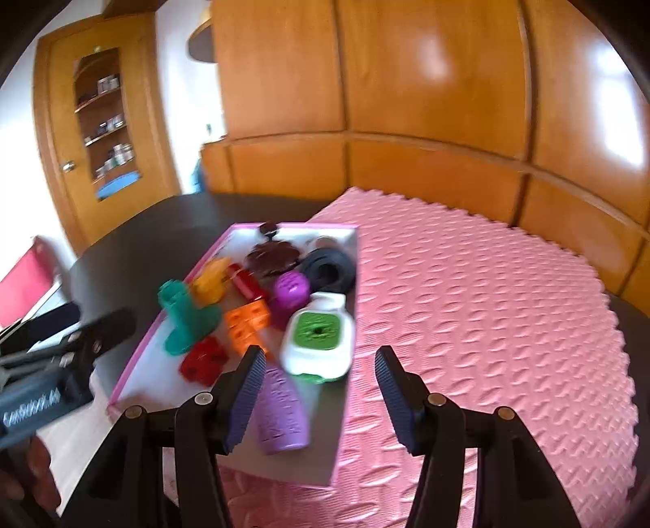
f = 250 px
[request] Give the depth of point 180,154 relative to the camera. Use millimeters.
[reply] 1450 millimeters
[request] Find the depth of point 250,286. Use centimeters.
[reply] 24.6 centimeters
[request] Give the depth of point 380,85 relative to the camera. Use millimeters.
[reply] 354 millimeters
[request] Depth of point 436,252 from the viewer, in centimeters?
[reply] 32.2 centimeters
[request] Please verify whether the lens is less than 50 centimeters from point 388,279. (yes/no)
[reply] yes
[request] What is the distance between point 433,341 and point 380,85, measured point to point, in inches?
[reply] 17.9 inches
